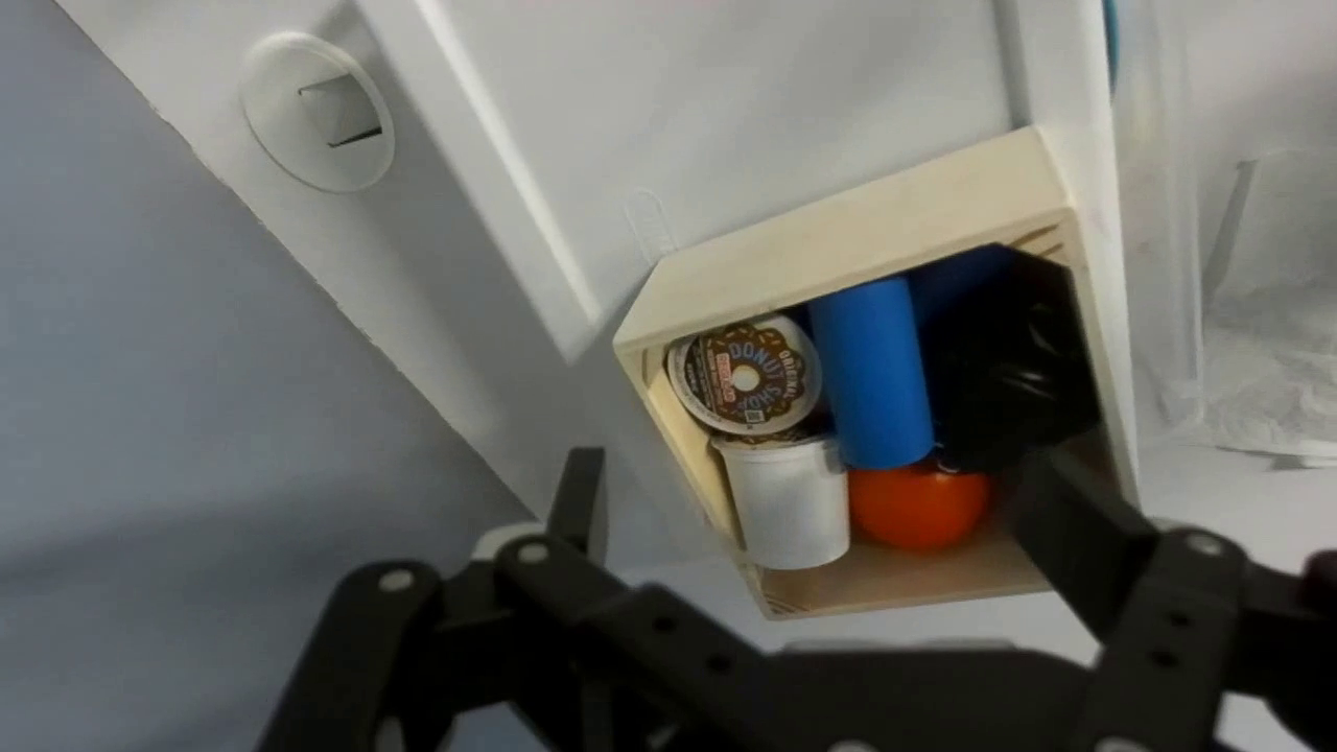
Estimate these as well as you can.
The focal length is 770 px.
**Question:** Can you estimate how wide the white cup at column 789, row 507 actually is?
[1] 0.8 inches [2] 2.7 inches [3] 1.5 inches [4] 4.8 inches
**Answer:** 3

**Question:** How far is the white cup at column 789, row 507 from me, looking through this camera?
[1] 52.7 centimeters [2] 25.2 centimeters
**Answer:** 2

